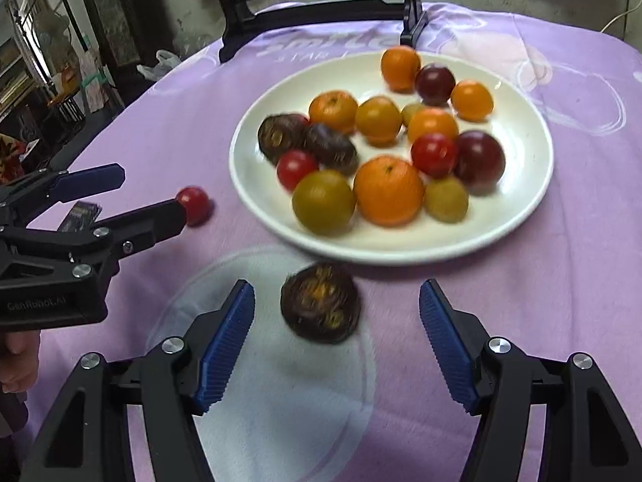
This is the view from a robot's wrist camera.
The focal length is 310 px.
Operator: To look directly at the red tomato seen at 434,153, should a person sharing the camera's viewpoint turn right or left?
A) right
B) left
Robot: A)
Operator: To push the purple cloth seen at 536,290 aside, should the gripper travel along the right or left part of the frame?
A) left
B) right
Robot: B)
